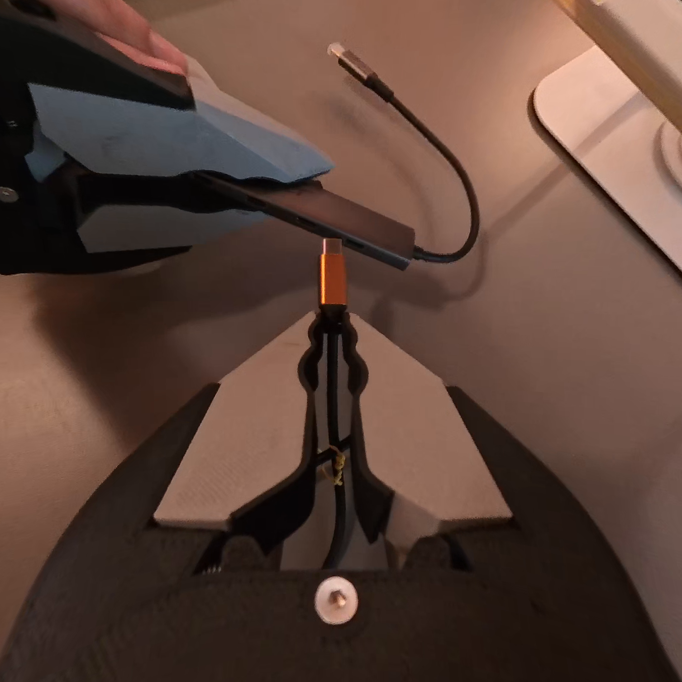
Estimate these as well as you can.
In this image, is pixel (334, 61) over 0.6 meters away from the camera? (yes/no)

no

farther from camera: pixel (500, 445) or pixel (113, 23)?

I think pixel (113, 23).

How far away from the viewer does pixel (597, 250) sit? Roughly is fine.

I'd say 0.23 meters.

